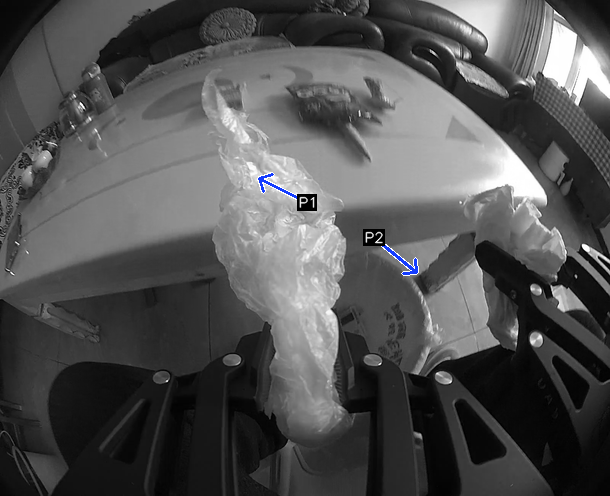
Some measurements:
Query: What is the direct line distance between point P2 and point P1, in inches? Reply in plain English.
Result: ~27.0 inches
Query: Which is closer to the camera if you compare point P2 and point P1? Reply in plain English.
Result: It's point P1.
